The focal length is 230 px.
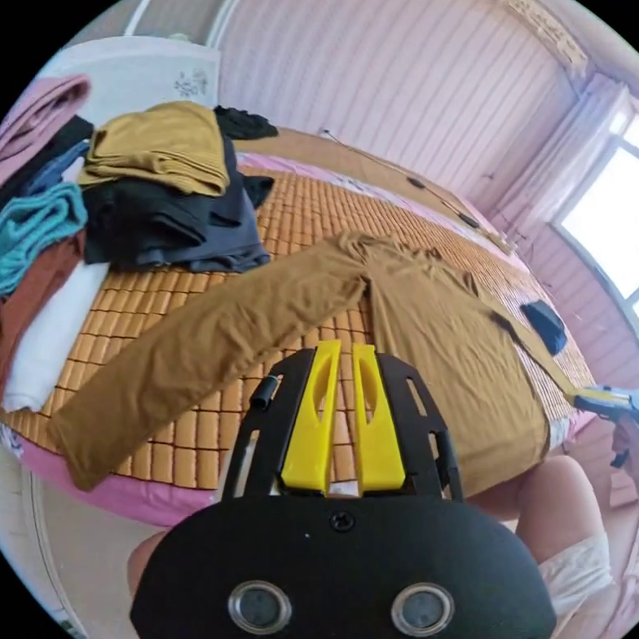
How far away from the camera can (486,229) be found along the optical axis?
115.3cm

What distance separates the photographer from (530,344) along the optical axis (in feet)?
1.561

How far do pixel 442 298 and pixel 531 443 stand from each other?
364 mm

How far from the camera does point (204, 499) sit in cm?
16.1

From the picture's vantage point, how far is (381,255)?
1.577 ft

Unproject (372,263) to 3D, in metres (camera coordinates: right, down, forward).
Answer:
(0.103, -0.113, 0.445)

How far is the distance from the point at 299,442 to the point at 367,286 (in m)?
0.347

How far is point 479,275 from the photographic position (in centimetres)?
62.7

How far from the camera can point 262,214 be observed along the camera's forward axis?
454mm

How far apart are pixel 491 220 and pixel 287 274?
2209 millimetres

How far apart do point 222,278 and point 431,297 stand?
0.394 m

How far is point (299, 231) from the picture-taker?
1.467 feet

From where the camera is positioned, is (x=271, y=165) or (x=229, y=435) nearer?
(x=229, y=435)

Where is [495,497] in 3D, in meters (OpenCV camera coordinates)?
(0.420, 0.435, 0.342)

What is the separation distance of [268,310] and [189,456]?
197 mm

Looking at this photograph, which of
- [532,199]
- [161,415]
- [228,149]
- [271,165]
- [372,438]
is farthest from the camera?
[532,199]

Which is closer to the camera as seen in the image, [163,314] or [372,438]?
[372,438]

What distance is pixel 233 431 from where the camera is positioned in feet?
0.683

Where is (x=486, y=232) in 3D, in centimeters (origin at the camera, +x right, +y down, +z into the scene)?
(96.5, -54.3, 107.7)

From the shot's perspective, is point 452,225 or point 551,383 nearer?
point 551,383

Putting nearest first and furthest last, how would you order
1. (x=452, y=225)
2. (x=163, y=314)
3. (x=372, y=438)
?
1. (x=372, y=438)
2. (x=163, y=314)
3. (x=452, y=225)

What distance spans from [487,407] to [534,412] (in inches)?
6.91

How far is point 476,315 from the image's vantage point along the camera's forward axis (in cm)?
46.0
